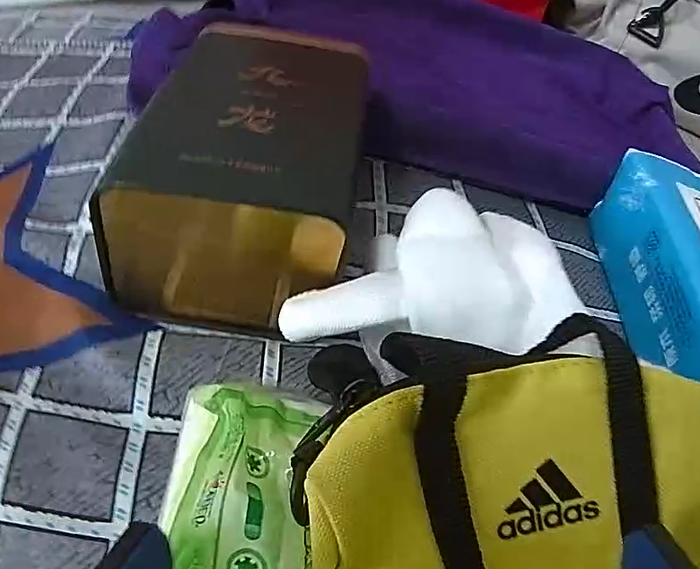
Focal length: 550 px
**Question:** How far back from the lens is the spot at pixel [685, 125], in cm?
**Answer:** 44.2 centimetres

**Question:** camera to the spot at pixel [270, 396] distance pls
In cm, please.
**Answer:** 15.1 centimetres

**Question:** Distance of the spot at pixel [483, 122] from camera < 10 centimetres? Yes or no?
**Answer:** no

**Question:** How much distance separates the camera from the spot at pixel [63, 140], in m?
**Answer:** 0.242 metres

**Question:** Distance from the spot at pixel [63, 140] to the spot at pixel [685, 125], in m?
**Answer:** 0.503 metres

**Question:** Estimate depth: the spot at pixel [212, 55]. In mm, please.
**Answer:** 202 millimetres

